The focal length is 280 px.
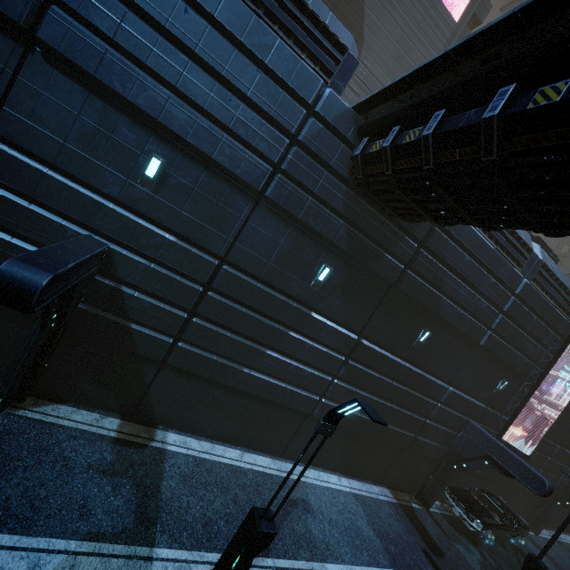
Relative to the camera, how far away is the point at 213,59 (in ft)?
23.5

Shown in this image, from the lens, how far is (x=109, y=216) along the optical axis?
7.40 m

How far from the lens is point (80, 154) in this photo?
277 inches

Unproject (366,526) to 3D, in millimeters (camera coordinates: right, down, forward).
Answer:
(3089, 9167, 10805)

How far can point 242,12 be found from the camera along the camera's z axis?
23.2 ft

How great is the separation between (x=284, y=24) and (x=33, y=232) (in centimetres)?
856

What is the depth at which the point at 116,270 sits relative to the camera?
7.79 metres

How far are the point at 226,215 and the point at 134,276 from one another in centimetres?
312

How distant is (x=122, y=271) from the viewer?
25.7 ft

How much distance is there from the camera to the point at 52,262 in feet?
15.9

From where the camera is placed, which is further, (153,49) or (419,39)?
(419,39)

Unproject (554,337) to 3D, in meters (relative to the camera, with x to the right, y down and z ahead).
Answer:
(13.92, 2.74, 14.73)

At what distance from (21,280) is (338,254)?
818 cm

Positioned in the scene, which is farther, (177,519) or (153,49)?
(177,519)

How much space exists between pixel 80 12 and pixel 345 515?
1670cm

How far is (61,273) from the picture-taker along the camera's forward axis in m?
4.76

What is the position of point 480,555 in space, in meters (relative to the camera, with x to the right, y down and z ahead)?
(9.12, 12.60, 13.29)

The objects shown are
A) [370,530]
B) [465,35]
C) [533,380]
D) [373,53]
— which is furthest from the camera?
[465,35]

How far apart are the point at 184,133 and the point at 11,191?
171 inches

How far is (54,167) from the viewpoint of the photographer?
713 centimetres

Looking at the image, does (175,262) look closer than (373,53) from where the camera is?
Yes

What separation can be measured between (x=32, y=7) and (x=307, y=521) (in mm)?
15386

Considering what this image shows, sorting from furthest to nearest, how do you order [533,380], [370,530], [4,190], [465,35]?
1. [465,35]
2. [533,380]
3. [370,530]
4. [4,190]
